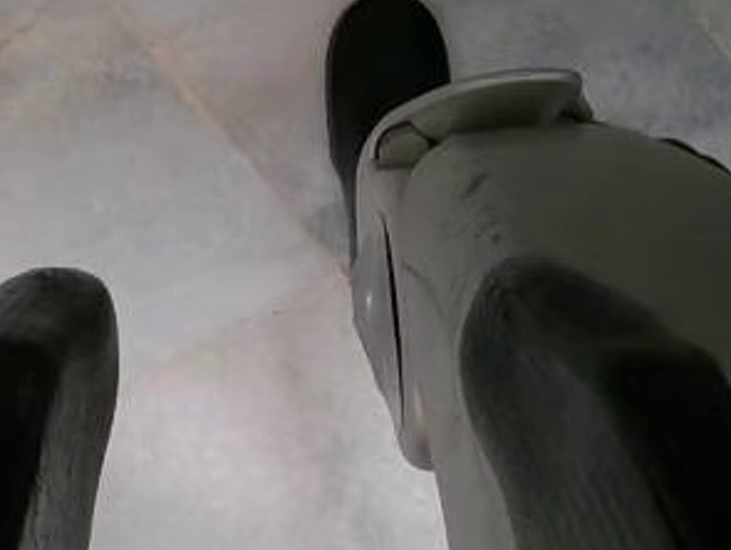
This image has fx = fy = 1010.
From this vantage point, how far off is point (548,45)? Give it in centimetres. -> I'd say 63.5 cm.
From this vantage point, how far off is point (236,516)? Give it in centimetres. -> I'd say 67.9 cm.
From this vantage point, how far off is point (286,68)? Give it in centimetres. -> I'd say 61.0 cm.
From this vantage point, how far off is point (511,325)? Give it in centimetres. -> I'd say 9.6 cm.
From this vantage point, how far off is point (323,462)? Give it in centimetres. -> I'd say 67.2 cm.
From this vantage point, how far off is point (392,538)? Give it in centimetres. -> I'd say 68.8 cm.
